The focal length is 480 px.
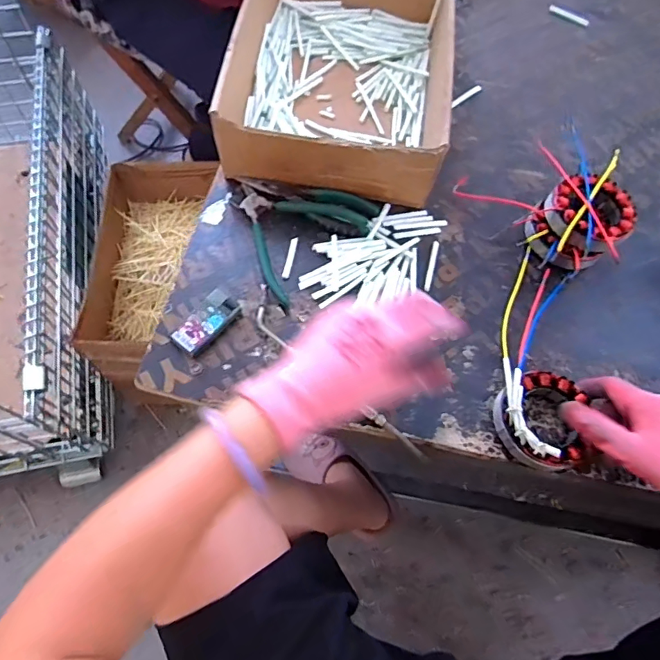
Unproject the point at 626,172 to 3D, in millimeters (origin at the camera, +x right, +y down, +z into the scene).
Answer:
(378, -200, 613)

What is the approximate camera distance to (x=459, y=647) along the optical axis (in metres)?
0.85

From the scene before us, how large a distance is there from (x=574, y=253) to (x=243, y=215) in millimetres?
352

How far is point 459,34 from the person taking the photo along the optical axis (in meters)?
0.70

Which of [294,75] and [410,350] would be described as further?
[294,75]

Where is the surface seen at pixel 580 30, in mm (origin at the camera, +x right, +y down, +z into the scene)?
(378, -451, 724)

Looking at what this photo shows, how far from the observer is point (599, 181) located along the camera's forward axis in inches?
19.92

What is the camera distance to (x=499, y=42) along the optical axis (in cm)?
69.8

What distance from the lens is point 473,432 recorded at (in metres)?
0.45

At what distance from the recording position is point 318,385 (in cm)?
32.9

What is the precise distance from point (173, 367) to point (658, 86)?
0.75 meters

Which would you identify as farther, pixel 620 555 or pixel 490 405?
pixel 620 555

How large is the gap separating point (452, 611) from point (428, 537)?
128 mm

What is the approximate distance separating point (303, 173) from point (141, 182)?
0.53 meters

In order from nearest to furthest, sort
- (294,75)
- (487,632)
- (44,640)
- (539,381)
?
(44,640) < (539,381) < (294,75) < (487,632)

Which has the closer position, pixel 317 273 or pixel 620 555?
pixel 317 273

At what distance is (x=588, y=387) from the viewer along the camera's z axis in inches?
17.50

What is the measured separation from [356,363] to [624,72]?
2.129ft

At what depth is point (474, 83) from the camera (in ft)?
2.17

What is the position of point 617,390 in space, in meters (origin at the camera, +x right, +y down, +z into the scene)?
(0.249, 0.053, 0.417)

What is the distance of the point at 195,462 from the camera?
12.14 inches

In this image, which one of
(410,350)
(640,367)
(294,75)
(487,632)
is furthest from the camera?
(487,632)

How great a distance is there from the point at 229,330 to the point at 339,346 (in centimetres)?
17.2
